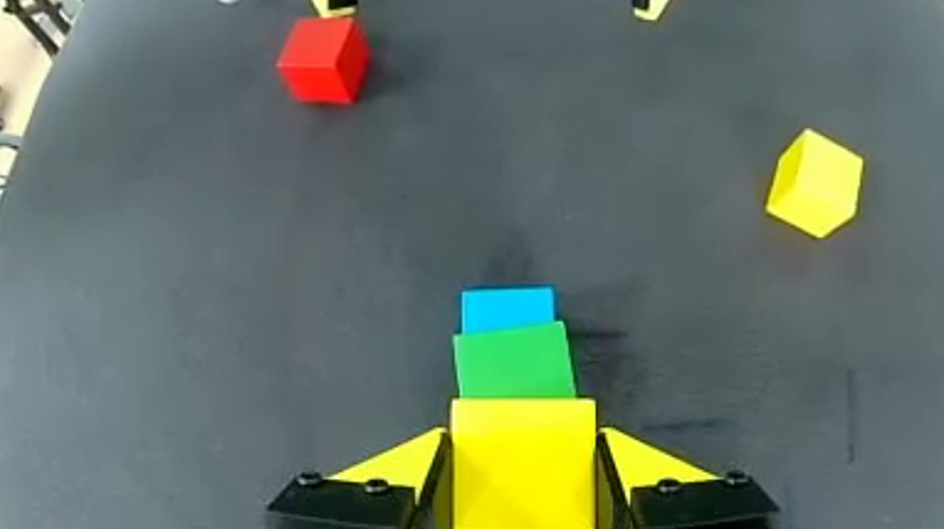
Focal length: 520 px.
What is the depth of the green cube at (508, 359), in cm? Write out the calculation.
Actual size ≈ 3.0 cm
Edges: (455, 359), (569, 359)
Size in pixels = 569 - 455 = 114 px
Depth = focal length * actual size / size in pixels = 520 * 3.0 / 114 = 13.7 cm
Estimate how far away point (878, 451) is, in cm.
18.0
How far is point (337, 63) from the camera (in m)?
0.205
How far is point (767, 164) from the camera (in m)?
0.224
